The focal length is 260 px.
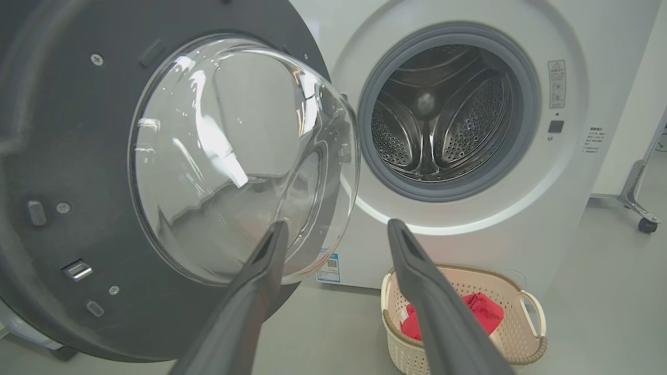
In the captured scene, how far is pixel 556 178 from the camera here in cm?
46.8

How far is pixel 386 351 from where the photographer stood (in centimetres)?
53.2

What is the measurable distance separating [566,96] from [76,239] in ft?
2.142

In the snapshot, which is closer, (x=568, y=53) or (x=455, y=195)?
(x=568, y=53)

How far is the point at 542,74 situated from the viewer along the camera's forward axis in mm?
415

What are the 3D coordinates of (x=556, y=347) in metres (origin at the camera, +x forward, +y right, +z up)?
(0.573, 0.524, -0.351)

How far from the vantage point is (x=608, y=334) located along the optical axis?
1.997 feet

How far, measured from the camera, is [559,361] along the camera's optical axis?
54.6 centimetres

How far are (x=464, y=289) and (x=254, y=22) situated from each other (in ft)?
2.123

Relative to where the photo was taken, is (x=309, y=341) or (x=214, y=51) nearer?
(x=214, y=51)

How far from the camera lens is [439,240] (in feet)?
1.942

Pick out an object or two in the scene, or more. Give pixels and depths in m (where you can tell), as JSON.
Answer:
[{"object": "black caster", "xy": [646, 225]}, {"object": "cream basket", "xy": [526, 333]}, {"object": "washing machine", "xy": [521, 234], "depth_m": 0.543}, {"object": "red clothes", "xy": [488, 312], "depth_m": 0.460}]

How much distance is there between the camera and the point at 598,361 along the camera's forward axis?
0.549 metres

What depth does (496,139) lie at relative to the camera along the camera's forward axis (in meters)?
0.497

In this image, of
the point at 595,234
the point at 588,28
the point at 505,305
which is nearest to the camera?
the point at 588,28

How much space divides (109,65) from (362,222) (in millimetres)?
509

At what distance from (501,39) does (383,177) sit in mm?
313

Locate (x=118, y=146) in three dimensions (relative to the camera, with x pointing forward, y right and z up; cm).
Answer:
(16.2, -14.2, 3.5)
